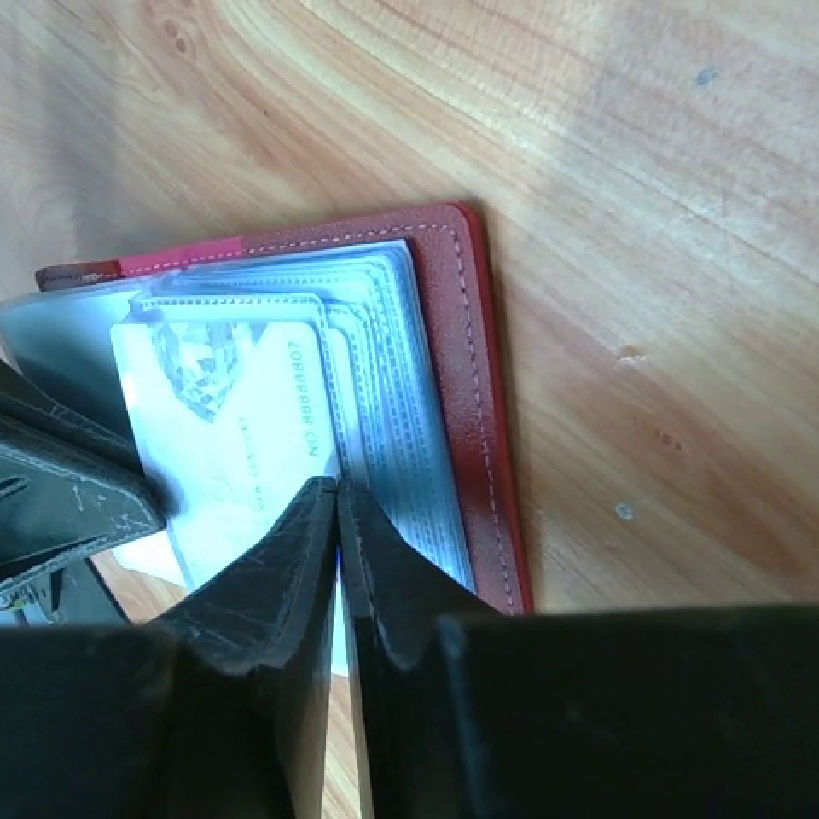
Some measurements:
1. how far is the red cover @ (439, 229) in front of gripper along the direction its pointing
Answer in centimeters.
approx. 2.0cm
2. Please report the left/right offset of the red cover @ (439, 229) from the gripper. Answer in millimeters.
21mm to the right
